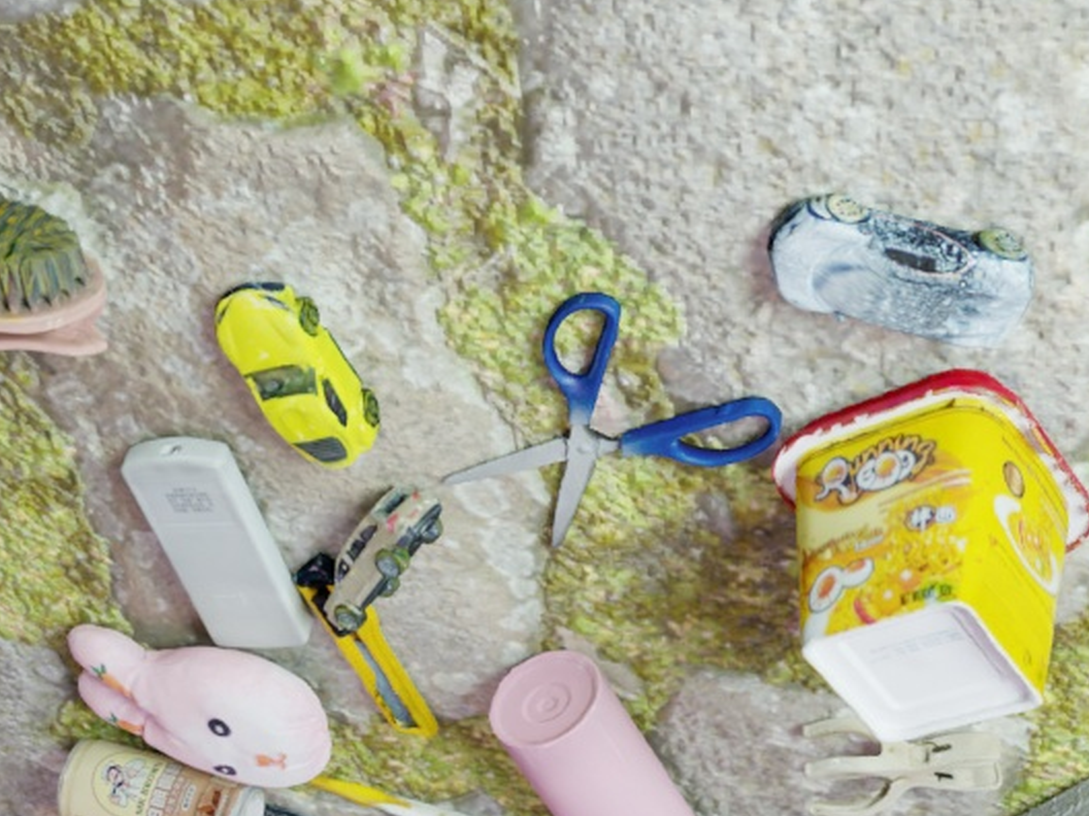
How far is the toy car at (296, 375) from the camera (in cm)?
87.6
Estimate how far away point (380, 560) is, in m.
0.94
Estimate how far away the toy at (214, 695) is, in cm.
108.4
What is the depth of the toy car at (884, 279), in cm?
75.5
